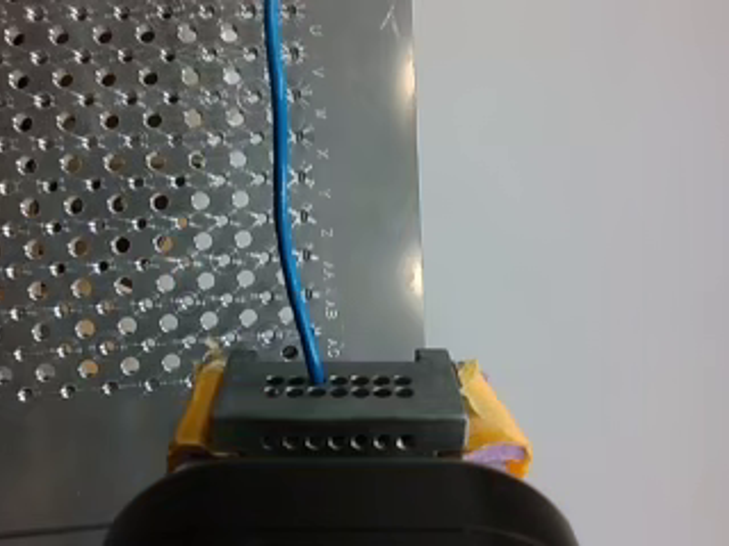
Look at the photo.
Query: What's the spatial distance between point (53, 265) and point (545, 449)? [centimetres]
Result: 29.1cm
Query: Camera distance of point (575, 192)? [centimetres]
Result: 38.6cm
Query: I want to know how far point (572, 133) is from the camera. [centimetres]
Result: 38.2cm
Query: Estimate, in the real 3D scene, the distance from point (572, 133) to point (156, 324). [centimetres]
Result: 24.3cm
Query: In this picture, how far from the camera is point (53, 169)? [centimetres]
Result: 32.4cm
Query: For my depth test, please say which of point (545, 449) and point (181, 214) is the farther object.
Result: point (545, 449)
